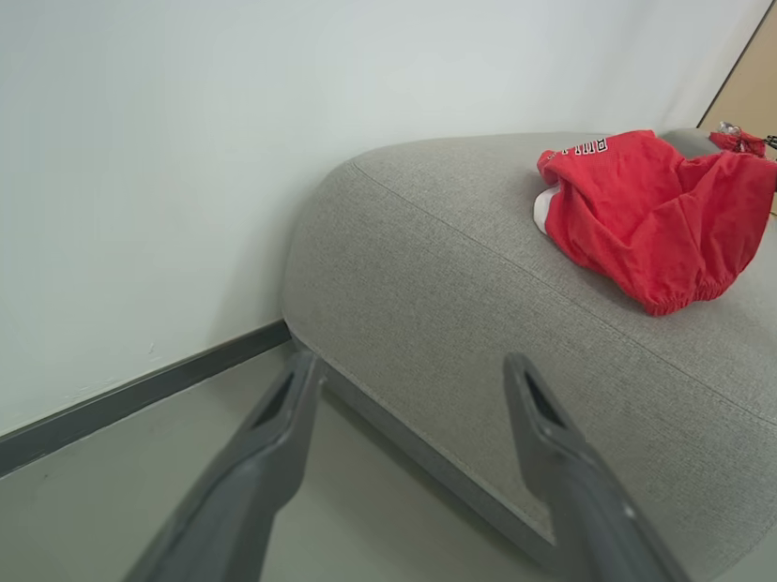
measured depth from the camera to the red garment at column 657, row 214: 38.3 centimetres
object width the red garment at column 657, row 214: 17.3 centimetres
